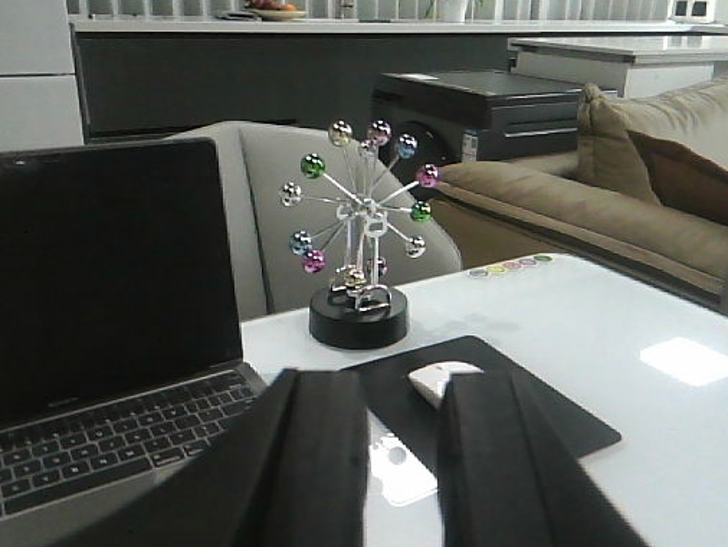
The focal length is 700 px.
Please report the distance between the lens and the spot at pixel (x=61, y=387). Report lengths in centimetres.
approx. 59.4 cm
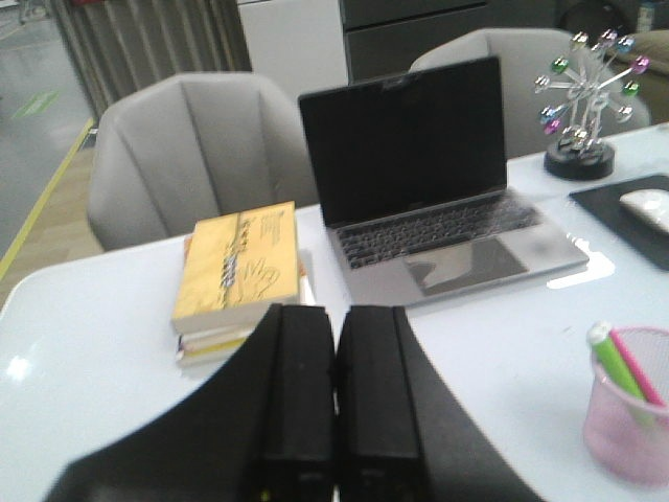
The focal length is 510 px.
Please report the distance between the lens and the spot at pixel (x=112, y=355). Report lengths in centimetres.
approx. 62.9 cm
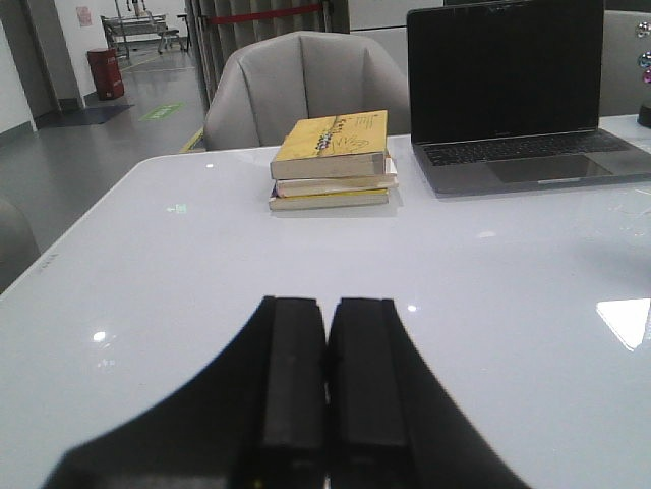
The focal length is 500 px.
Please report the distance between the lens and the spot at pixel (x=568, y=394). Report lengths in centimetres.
approx. 32.8 cm
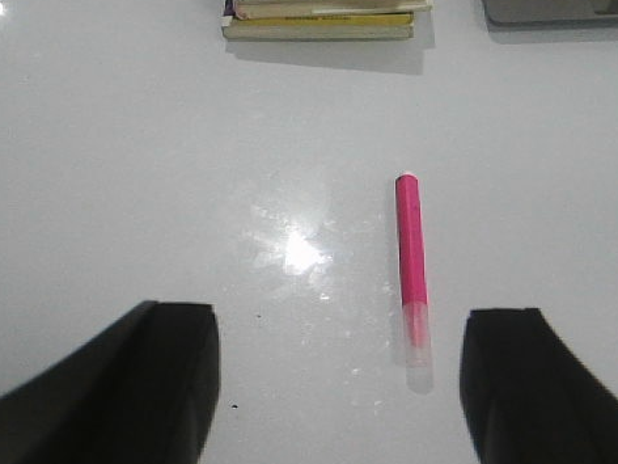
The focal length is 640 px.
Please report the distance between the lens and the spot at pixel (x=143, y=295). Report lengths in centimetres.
approx. 40.8 cm
